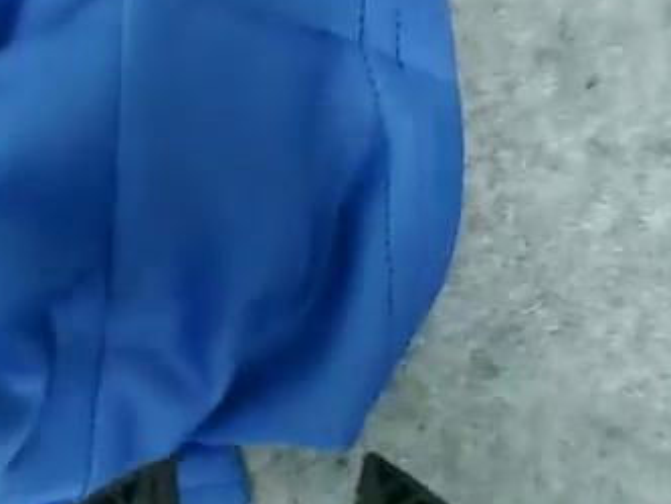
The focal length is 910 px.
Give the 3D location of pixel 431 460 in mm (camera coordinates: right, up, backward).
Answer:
(20, -44, -192)

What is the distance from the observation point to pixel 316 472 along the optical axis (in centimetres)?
19.4

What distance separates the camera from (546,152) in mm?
189

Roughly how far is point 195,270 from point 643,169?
0.090 metres

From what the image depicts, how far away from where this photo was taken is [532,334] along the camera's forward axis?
19.0 centimetres

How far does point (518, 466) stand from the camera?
19.1 centimetres

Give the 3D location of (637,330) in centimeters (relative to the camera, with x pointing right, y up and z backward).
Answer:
(5.9, -1.6, -18.8)

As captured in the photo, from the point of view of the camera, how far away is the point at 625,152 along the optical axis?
0.188 meters

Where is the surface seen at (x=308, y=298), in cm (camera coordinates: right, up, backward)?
(-0.5, -0.9, -17.1)

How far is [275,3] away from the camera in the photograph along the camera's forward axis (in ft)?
0.552

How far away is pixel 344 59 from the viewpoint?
170 mm

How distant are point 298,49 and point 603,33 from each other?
6.1cm

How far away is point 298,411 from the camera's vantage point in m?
0.169

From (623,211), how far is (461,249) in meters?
0.031

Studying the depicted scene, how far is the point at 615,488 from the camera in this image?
189 mm

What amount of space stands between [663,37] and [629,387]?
68 millimetres
